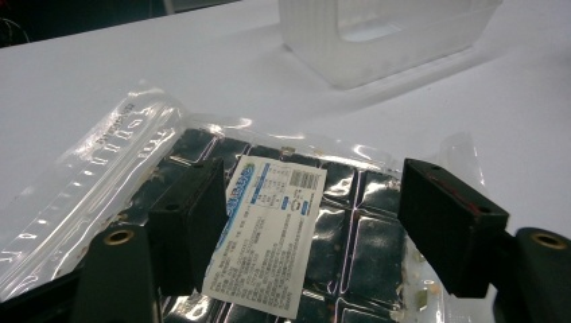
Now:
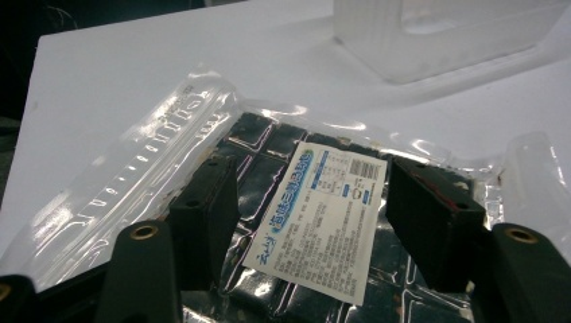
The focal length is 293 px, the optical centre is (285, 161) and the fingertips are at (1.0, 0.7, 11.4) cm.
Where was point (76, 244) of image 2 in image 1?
[1, 283]
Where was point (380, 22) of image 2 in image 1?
[320, 30]
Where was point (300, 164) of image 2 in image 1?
[242, 179]
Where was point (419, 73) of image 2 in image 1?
[364, 77]
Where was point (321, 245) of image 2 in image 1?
[258, 261]
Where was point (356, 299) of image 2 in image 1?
[290, 312]
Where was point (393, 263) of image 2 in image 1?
[329, 272]
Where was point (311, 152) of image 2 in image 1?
[253, 166]
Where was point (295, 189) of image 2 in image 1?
[235, 205]
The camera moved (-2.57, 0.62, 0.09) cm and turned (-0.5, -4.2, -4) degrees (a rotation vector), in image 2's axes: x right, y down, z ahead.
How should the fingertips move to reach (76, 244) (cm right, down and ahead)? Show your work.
Same point in image 1: (1, 283)
Lens distortion: small
Without the rotation = (1, 283) rotated by (0.5, 4.2, 4) degrees = (34, 254)
Parallax in x = 34 - 76 = -42 px
Pixels from centre = 34 - 285 = -251 px
Depth = (focal length * move right - pixels from centre * move ahead) / parallax = (293 * (-2.57) - (-251) * 0.09) / (-42) = (-753.01 - (-22.59)) / (-42) = -730.42 / (-42) = 17.4 cm
Right of the camera ≈ -12.6 cm
Down from the camera ≈ 5.0 cm
From the fingertips = (right, down, depth) - fingertips = (-12.6, 5.0, 17.4) - (1.0, 0.7, 11.4) = (-13.6, 4.3, 6.0) cm
If I closed now, would that point be between the fingertips? no
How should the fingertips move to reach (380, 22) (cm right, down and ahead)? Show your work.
Same point in image 1: (320, 30)
Lens distortion: small
Without the rotation = (320, 30) rotated by (0.5, 4.2, 4) degrees = (352, 29)
Parallax in x = 352 - 380 = -28 px
Pixels from centre = 352 - 285 = 67 px
Depth = (focal length * move right - pixels from centre * move ahead) / parallax = (293 * (-2.57) - 67 * 0.09) / (-28) = (-753.01 - 6.03) / (-28) = -759.04 / (-28) = 27.1 cm
Right of the camera = (x - centre x) * depth / focal length = (380 - 285) * 27.1 / 293 = 8.8 cm
Down from the camera = (y - centre y) * depth / focal length = (22 - 161) * 27.1 / 293 = -12.9 cm
From the fingertips = (right, down, depth) - fingertips = (8.8, -12.9, 27.1) - (1.0, 0.7, 11.4) = (7.8, -13.6, 15.7) cm
If I closed now, would that point be between the fingertips? no
